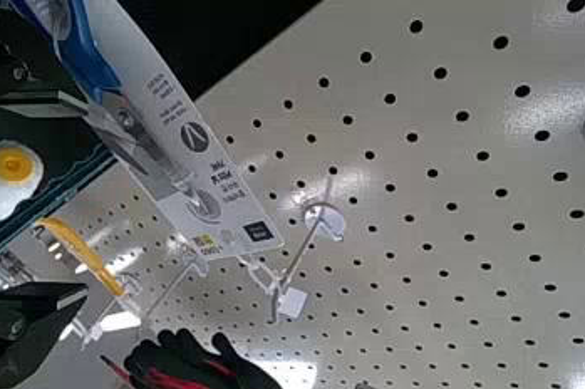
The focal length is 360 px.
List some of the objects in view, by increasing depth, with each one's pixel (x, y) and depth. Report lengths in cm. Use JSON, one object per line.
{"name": "metal pegboard hook", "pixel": [322, 218], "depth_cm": 28.9}
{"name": "yellow handled tool", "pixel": [77, 247], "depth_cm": 31.4}
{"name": "metal pegboard hook", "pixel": [190, 260], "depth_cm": 40.3}

